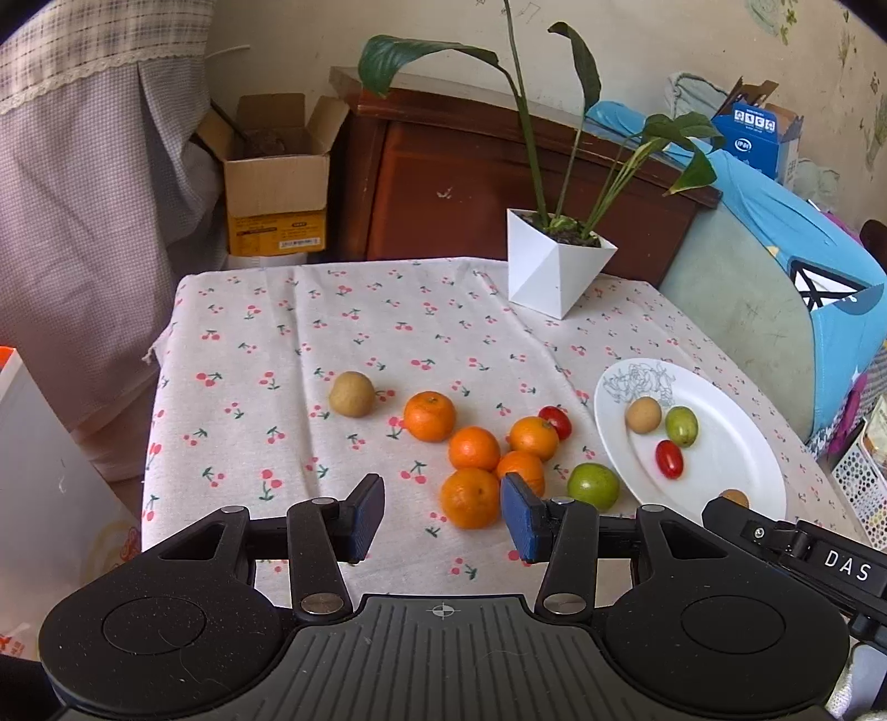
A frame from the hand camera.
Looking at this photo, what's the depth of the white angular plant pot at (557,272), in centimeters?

approx. 35.6cm

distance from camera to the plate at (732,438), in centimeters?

approx. 31.4cm

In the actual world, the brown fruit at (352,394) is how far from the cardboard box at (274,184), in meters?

approx. 0.325m

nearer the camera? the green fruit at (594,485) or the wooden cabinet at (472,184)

the green fruit

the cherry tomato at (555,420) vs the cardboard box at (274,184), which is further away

the cardboard box

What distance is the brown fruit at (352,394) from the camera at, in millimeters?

approx. 237mm

